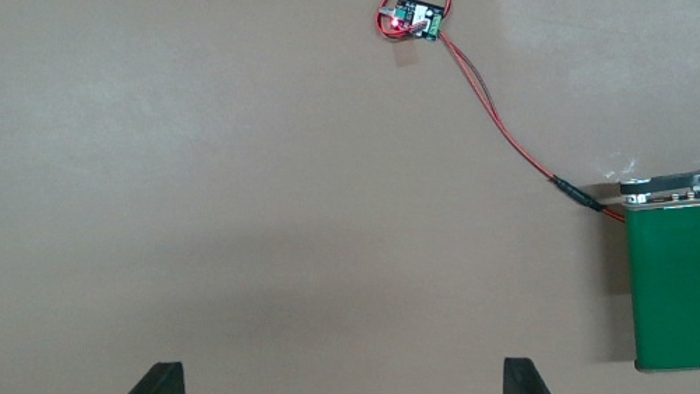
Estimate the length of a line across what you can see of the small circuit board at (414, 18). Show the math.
Physical span ≈ 4.9 cm
Edges: (394, 12), (439, 25)
Span in pixels = √((439 - 394)² + (25 - 12)²) = 47 px
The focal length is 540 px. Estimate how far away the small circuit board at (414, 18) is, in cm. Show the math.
Depth = focal length · physical span / span in pixels = 540 · 4.9 / 47 = 56.3 cm
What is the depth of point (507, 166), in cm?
56.6
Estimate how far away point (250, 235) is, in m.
0.602
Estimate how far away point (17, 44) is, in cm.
61.8
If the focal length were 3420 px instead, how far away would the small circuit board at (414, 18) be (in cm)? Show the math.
Depth = focal length · physical span / span in pixels = 3420 · 4.9 / 47 = 356.6 cm
